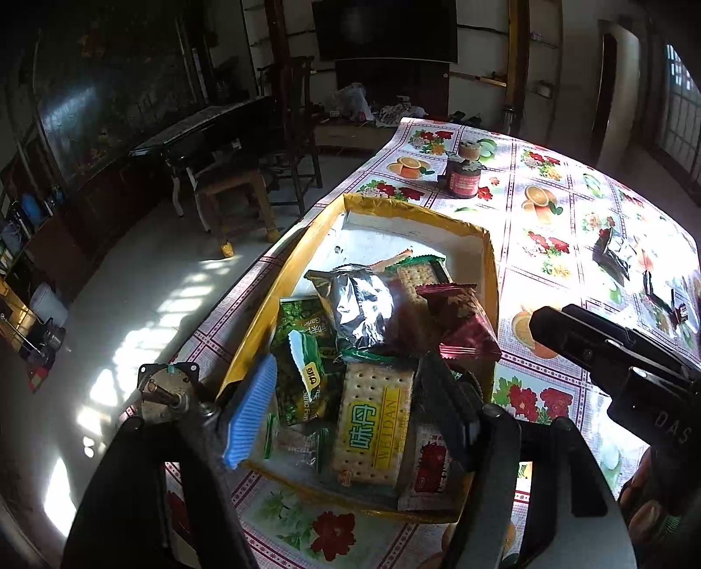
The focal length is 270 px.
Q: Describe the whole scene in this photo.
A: A box with a yellow rim, filled with packaged snacks, sits on a table covered with a cloth printed with flowers and fruit. Black gripper parts reach in from the foreground. Behind the table is a dim room with a wooden chair, a stool, a large dark screen on the wall and sunlight falling on the floor.
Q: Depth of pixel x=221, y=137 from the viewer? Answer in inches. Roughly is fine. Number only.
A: 51
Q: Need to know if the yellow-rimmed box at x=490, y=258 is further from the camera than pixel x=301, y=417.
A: Yep
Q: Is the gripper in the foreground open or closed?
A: It is open.
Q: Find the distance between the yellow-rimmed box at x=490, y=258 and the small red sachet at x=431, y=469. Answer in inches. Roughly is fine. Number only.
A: 8
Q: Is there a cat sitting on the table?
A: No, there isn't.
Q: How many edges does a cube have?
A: A cube has twelve edges.
